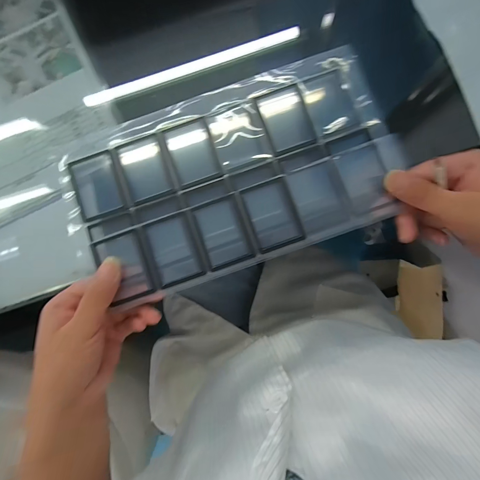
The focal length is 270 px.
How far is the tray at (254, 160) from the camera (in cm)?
25.0
